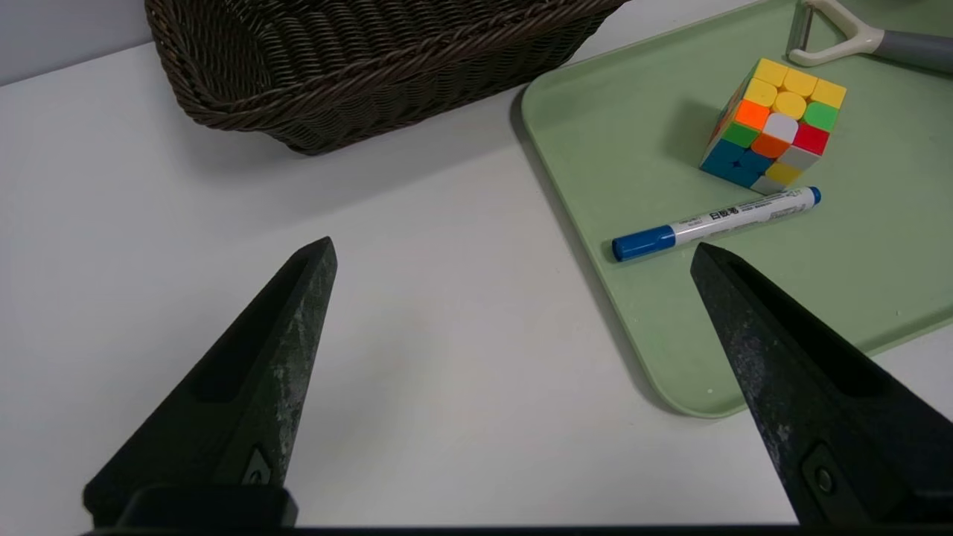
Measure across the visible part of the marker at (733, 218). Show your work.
Actual span ≈ 14.6 cm
Opposite edges: (612, 252), (820, 194)
Span in pixels = √((820 − 612)² + (252 − 194)²) = 216 px
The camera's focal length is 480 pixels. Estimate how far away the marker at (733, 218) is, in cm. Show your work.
Distance from the camera = focal length × actual span ÷ span in pixels = 480 × 14.6 ÷ 216 = 32.4 cm
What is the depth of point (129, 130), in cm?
38.2
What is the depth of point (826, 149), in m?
0.34
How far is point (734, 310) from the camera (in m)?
0.10
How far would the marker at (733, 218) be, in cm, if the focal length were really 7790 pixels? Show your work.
Distance from the camera = focal length × actual span ÷ span in pixels = 7790 × 14.6 ÷ 216 = 526.5 cm
